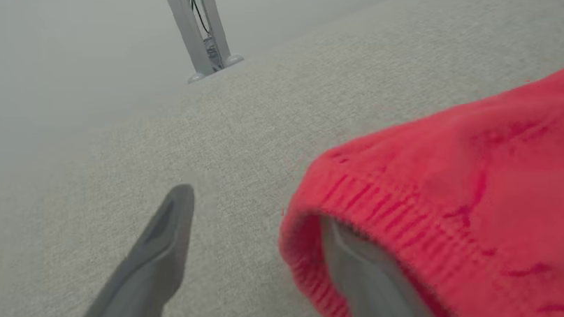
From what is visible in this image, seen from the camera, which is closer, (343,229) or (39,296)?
(343,229)

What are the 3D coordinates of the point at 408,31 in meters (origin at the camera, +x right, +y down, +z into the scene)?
(0.106, -0.107, 0.298)

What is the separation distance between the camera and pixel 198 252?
0.560ft

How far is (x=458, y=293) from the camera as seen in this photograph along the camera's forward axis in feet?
0.270

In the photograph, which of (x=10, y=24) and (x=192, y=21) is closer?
(x=10, y=24)

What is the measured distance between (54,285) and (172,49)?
1.529ft

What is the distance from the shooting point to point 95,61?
520 millimetres

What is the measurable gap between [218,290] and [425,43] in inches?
9.33

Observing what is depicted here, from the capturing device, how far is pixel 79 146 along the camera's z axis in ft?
0.952

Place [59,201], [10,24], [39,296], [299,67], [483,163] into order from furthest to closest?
1. [10,24]
2. [299,67]
3. [59,201]
4. [39,296]
5. [483,163]

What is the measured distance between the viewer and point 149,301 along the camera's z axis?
0.219 ft

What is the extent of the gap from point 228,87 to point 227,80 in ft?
0.061

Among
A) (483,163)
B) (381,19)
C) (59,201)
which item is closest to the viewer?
(483,163)

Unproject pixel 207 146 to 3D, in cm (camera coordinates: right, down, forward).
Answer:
(-5.1, -0.9, 23.6)

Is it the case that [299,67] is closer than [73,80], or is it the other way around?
[299,67]

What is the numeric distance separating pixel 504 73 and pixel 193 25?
1.556ft

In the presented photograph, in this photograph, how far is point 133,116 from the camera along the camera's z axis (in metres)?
0.321

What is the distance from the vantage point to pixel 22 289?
17.7 cm

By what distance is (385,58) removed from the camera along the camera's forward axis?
270 mm

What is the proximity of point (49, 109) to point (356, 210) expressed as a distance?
0.592 metres

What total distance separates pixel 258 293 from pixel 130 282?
0.302ft

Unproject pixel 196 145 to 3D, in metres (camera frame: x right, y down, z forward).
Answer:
(-0.060, -0.009, 0.239)

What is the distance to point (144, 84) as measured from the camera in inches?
22.62
